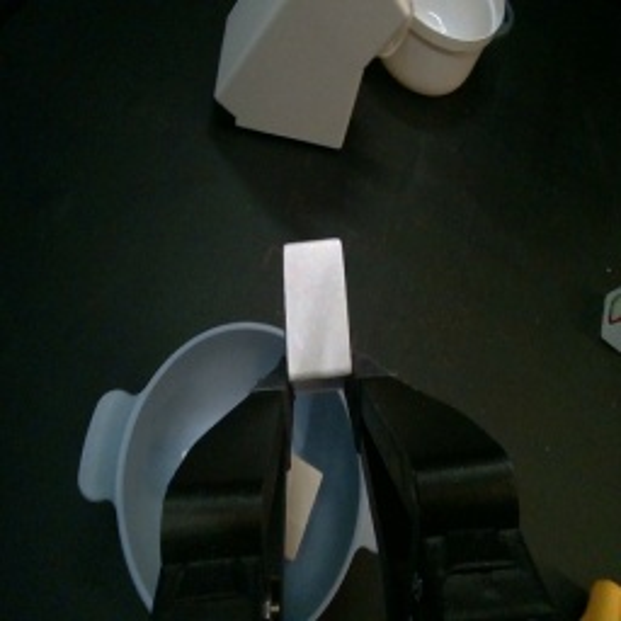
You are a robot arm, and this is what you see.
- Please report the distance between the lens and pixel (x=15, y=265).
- ~9.9in.
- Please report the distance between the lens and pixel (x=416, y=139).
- ~13.6in.
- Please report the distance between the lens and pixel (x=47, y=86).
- ~11.5in.
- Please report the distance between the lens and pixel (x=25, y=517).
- ~8.4in.
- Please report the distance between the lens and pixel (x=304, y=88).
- ~11.1in.
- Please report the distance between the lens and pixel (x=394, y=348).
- ~11.1in.
